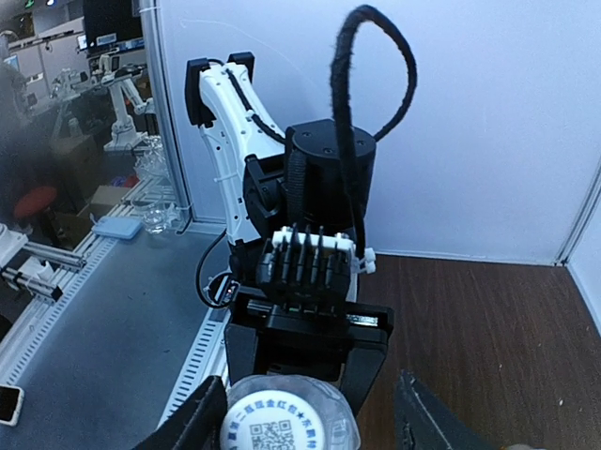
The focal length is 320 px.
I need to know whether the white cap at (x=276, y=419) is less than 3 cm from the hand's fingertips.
Yes

